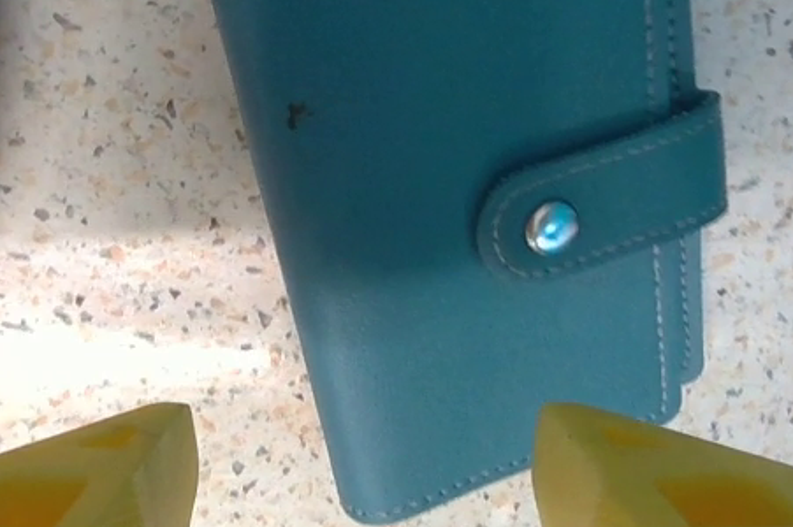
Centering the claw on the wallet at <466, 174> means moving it 0.017 m to the right and 0.024 m up.
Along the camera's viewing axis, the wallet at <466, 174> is 0.112 m out.
